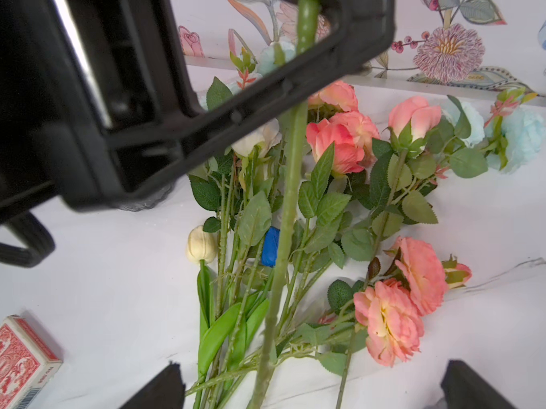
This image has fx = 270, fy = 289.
Prompt: fingertips to the blue tulip at pixel (271, 237), forward component along the approach axis only? Reply in plain English.
Response: Depth-wise, along the approach, the blue tulip at pixel (271, 237) lies in front of the fingers by 21.3 centimeters.

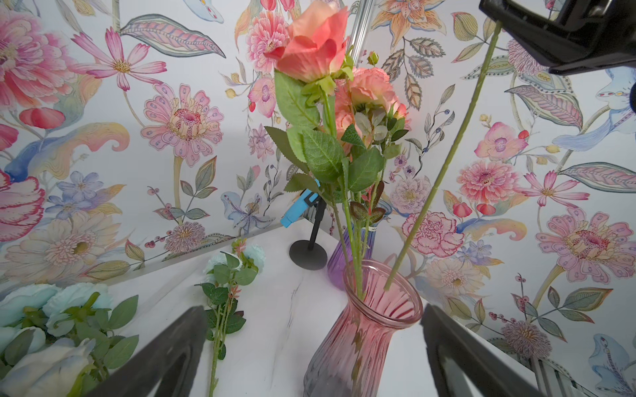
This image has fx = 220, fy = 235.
Prompt: fingertips to the pink vase at pixel (347, 361), forward component along the approach axis only? Reply in plain English.
Response: Depth-wise, along the approach, the pink vase at pixel (347, 361) lies in front of the fingers by 9.7 centimeters.

